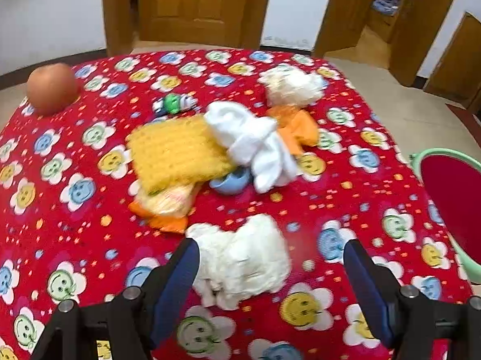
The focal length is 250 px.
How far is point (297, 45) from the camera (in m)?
1.455
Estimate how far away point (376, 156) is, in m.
0.275
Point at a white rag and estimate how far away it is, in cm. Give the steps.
Pixel: (251, 140)
Edge pixels: (224, 101), (286, 184)
Apparent size = √((286 - 224)² + (184 - 101)²) = 104 px
Actual size ≈ 8.0 cm
Depth = focal length × actual size / apparent size = 250 × 8.0 / 104 = 19.2 cm
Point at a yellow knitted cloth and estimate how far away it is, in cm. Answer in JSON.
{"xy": [176, 151], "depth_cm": 17.7}
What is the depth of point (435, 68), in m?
1.693
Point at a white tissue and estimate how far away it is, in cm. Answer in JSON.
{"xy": [289, 86], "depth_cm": 24.9}
